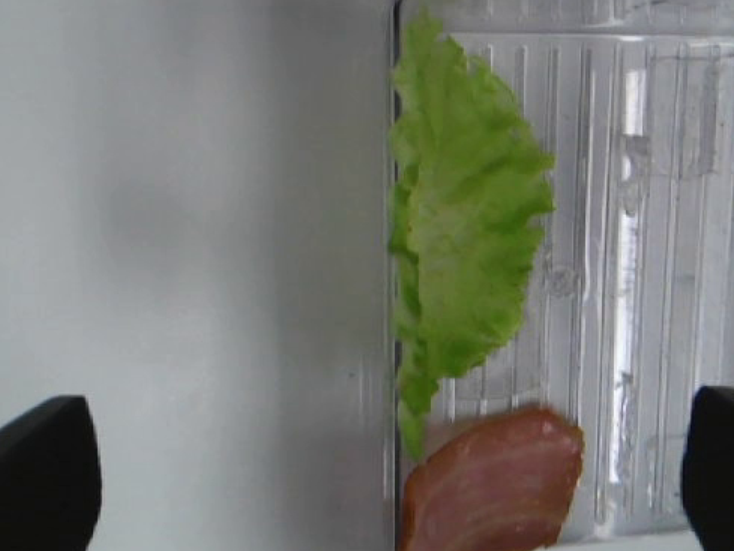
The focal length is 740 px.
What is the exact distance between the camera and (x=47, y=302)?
0.733 ft

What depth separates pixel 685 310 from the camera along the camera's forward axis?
0.26 m

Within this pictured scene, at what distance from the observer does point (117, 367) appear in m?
0.23

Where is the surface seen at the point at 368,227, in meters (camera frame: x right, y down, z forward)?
(0.000, -0.015, 0.234)

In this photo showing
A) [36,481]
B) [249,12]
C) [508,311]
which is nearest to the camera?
[36,481]

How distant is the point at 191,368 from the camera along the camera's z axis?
233 mm

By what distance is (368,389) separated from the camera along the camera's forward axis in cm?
24.3

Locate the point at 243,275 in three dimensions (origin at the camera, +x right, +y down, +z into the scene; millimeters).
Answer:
(-38, 0, 231)

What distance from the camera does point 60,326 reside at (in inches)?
8.86

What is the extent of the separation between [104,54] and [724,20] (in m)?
0.20

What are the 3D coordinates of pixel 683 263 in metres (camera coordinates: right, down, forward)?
(0.109, -0.004, 0.252)

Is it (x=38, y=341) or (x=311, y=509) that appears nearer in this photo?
(x=38, y=341)

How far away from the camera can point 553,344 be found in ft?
0.82

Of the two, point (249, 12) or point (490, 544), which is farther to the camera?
point (490, 544)

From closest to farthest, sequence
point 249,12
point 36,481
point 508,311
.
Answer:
1. point 36,481
2. point 249,12
3. point 508,311

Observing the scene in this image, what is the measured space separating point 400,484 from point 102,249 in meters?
0.12

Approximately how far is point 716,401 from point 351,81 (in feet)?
0.49

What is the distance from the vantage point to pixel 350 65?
225 mm

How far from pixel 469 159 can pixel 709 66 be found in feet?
0.29

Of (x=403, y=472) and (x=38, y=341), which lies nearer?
(x=38, y=341)

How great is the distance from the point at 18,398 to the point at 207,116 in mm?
101

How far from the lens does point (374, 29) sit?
0.735ft

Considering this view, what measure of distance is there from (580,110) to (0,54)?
17.4 centimetres
